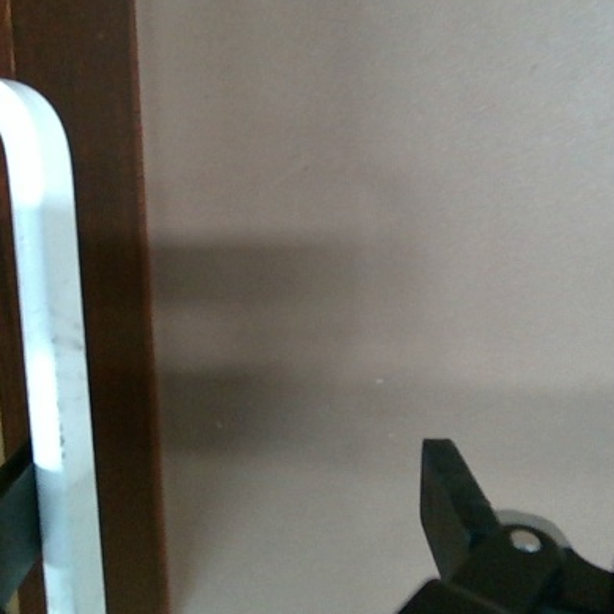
How far is the white U-shaped handle from the end effector fingertips?
=> About 4.1 inches from the white U-shaped handle.
